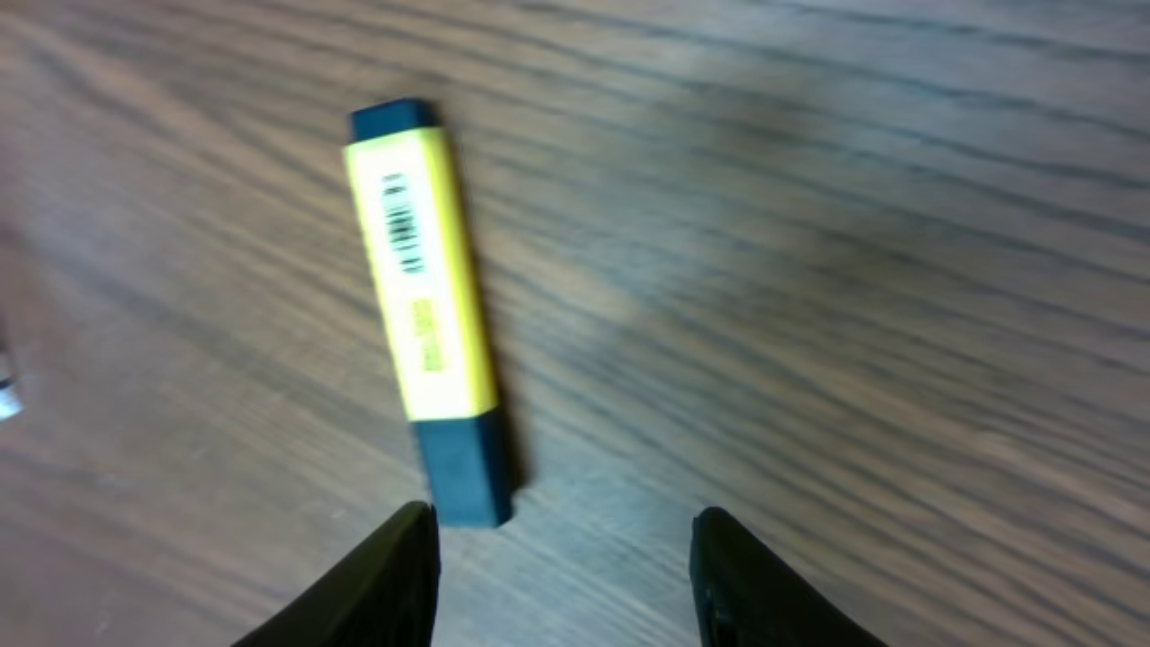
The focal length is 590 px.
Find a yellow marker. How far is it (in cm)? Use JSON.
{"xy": [405, 186], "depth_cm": 14.4}
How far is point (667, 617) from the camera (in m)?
0.171
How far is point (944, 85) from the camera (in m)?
0.118
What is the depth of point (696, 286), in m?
0.144
